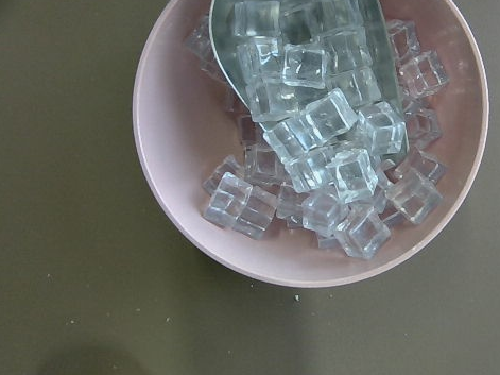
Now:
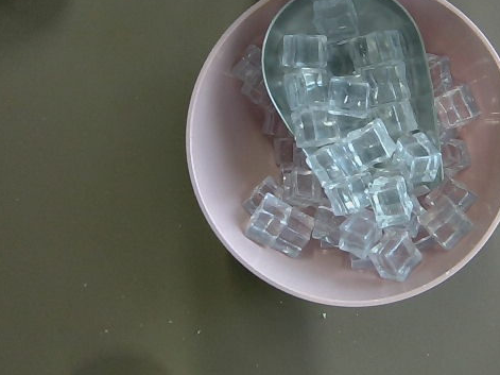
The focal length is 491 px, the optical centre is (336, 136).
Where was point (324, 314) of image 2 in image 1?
[297, 297]
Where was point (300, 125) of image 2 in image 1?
[256, 99]
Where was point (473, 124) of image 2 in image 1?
[443, 93]
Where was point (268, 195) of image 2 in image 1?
[226, 175]
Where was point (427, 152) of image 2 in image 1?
[390, 122]
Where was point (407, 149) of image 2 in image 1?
[369, 120]
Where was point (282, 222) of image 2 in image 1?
[242, 202]
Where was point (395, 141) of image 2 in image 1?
[356, 112]
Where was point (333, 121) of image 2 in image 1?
[291, 94]
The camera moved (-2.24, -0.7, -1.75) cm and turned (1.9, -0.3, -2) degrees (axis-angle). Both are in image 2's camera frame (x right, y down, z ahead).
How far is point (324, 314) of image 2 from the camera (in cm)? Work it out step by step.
In image 1: (297, 297)
Lens distortion: small
Without the rotation = (297, 297) rotated by (-1.9, 0.3, 2) degrees = (293, 314)
Shift in x = 293 - 324 = -31 px
Pixels from centre = 293 - 336 = -43 px
Depth = (focal length * move right - pixels from centre * move ahead) / shift = (491 * (-2.24) - (-43) * (-1.75)) / (-31) = (-1099.84 - 75.25) / (-31) = -1175.09 / (-31) = 37.9 cm
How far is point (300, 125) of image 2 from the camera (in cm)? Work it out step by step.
In image 1: (256, 99)
Lens distortion: small
Without the rotation = (256, 99) rotated by (-1.9, 0.3, 2) degrees = (260, 113)
Shift in x = 260 - 300 = -40 px
Pixels from centre = 260 - 336 = -76 px
Depth = (focal length * move right - pixels from centre * move ahead) / shift = (491 * (-2.24) - (-76) * (-1.75)) / (-40) = (-1099.84 - 133) / (-40) = -1232.84 / (-40) = 30.8 cm
